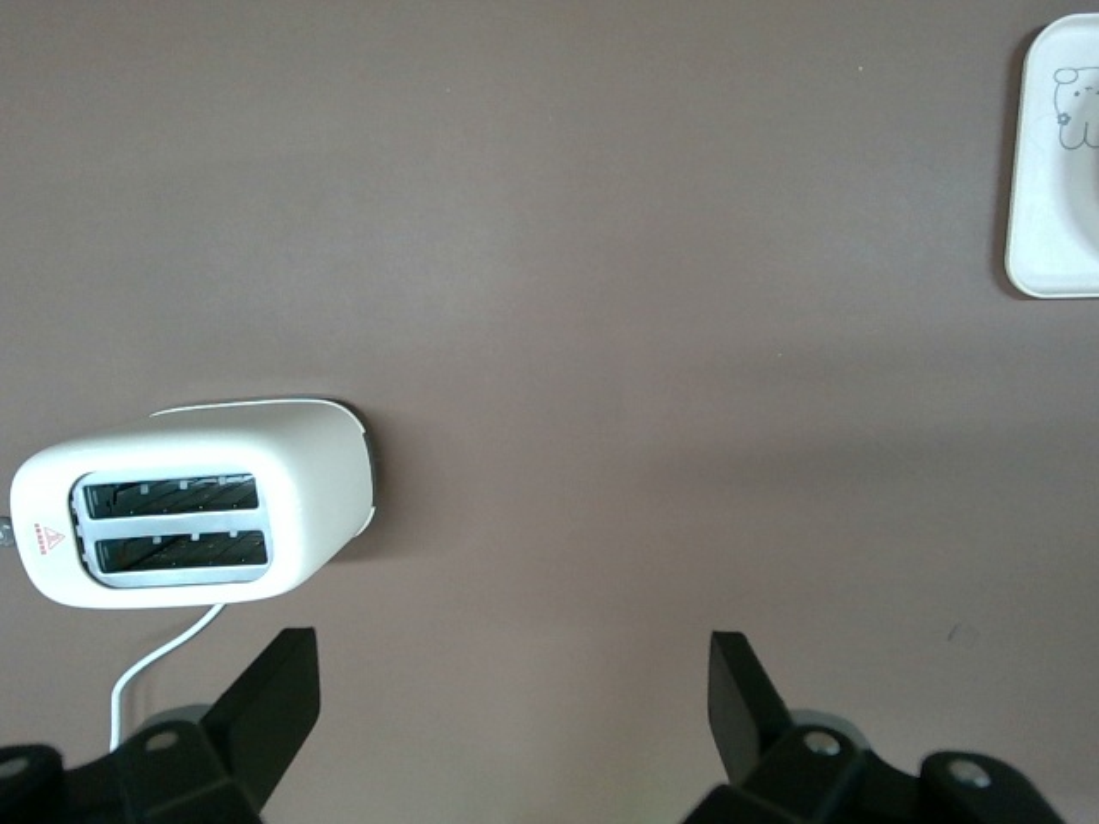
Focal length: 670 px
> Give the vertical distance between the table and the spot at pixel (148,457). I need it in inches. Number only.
6.0
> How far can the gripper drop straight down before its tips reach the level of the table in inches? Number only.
17.4
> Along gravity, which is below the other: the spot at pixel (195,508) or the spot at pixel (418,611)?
spot at pixel (418,611)
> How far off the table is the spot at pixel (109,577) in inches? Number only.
6.1
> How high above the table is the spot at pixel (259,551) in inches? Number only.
5.5
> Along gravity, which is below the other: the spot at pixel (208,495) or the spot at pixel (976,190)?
spot at pixel (976,190)
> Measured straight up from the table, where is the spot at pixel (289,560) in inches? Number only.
6.1
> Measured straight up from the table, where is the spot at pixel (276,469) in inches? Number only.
5.9
